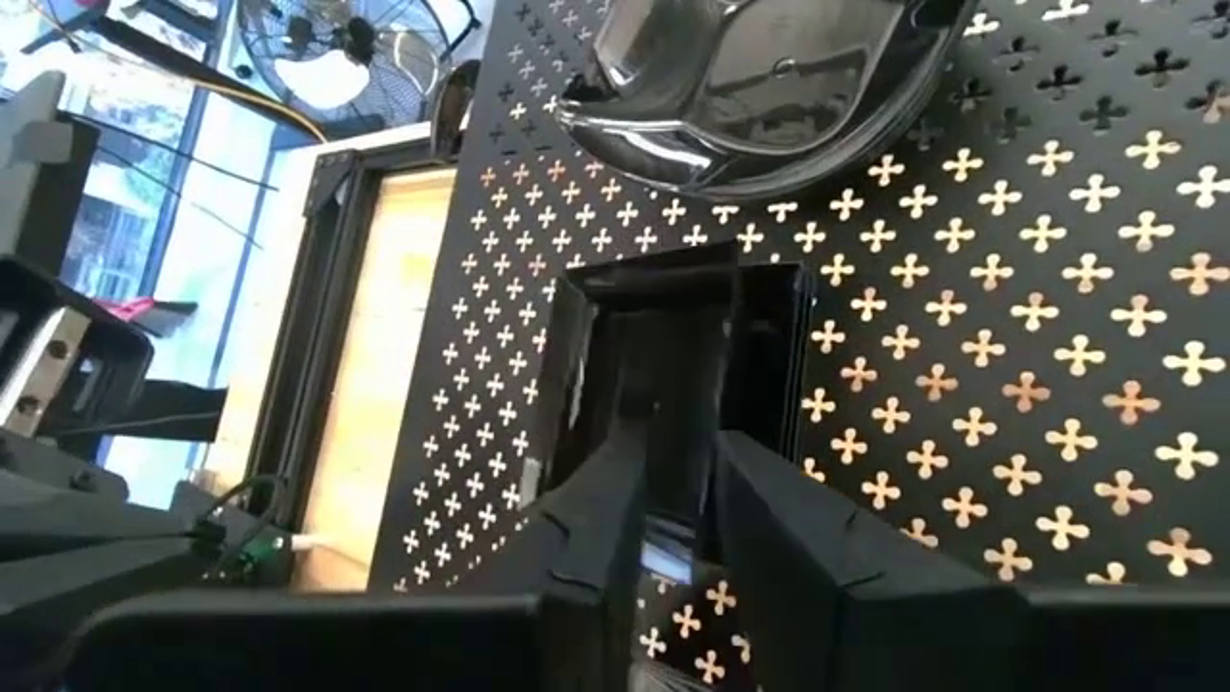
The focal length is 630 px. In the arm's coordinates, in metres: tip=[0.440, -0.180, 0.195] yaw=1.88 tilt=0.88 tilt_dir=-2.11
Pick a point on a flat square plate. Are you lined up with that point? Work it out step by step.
Flat square plate: at (671, 366)
Where the gripper would land if lowered vertically: (796, 467)
Gap right in the image ≈ -0.025 m
Gap up in the image ≈ 0.025 m
Image right, in the arm's axes = (cos(yaw), sin(yaw)) = (cos(1.88), sin(1.88)) = (-0.304, 0.953)
Image up, in the arm's axes = (-sin(yaw), cos(yaw)) = (-0.953, -0.304)
Move = gap right · image right + gap up · image up = -0.025 · (-0.304, 0.953) + 0.025 · (-0.953, -0.304) = (-0.016, -0.031) m
Target = tip + move = (0.440, -0.180) + (-0.016, -0.031) = (0.424, -0.211) m
Distance to move = √((-0.016)² + (-0.031)²) = 0.035 m
Lined up (within 0.02 m)? 0.035 ≥ 0.02, so no
